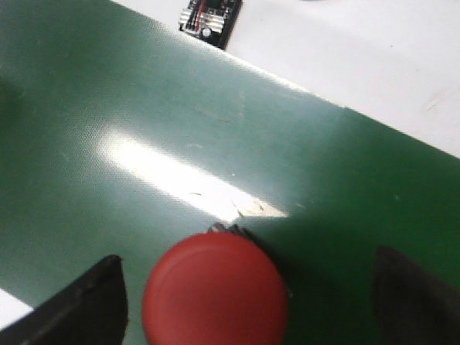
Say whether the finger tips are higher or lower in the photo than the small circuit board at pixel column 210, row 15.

lower

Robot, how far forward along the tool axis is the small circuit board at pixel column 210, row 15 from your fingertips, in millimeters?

179 millimeters

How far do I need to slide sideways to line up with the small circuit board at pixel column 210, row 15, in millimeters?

left by 27 millimeters

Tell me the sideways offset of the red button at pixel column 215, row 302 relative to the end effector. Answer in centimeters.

left by 1.0 centimeters

